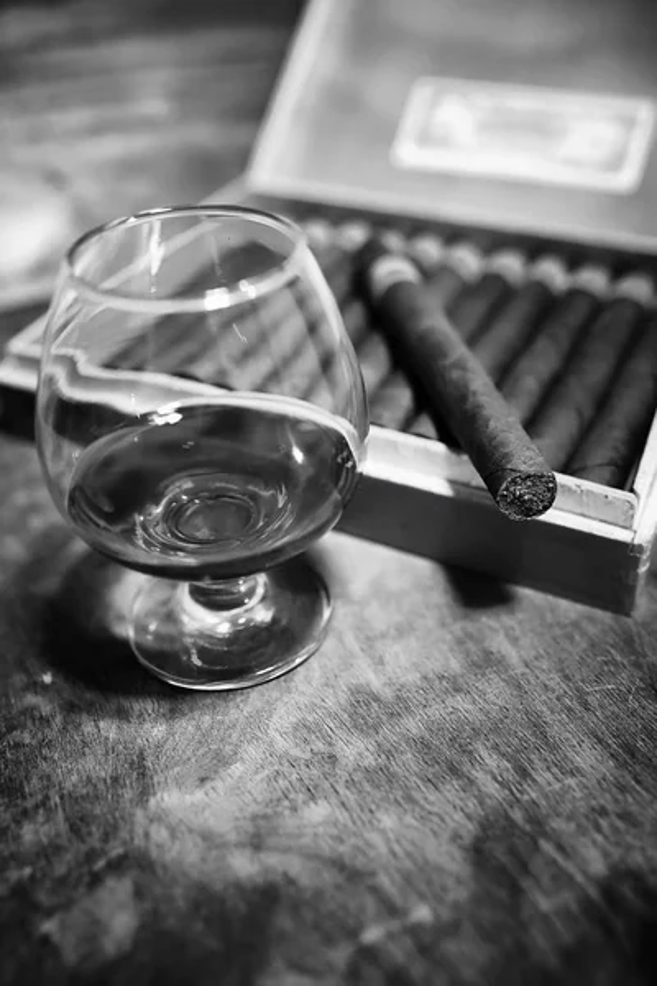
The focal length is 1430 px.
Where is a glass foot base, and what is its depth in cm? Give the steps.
Pixel: (230, 628)
Endpoints: (132, 645), (329, 610)
Size in the image = √((329 - 132)² + (645 - 610)²) = 200 px
True size ≈ 5.8 cm
Depth = focal length × true size / size in the image = 1430 × 5.8 / 200 = 41.5 cm
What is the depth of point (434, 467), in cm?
42.4
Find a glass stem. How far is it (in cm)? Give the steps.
Pixel: (227, 594)
Endpoints: (188, 597), (263, 589)
Size in the image = √((263 - 188)² + (597 - 589)²) = 75 px
True size ≈ 2.2 cm
Depth = focal length × true size / size in the image = 1430 × 2.2 / 75 = 41.9 cm
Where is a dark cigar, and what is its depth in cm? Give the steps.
Pixel: (459, 387)
Endpoints: (367, 245), (541, 511)
Size in the image = √((541 - 367)² + (511 - 245)²) = 318 px
True size ≈ 9.7 cm
Depth = focal length × true size / size in the image = 1430 × 9.7 / 318 = 43.6 cm
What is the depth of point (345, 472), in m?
0.39
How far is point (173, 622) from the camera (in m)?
0.41
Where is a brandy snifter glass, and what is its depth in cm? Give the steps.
Pixel: (204, 433)
Endpoints: (174, 209), (237, 686)
Size in the image = √((237 - 174)² + (686 - 209)²) = 481 px
True size ≈ 13.5 cm
Depth = focal length × true size / size in the image = 1430 × 13.5 / 481 = 40.1 cm
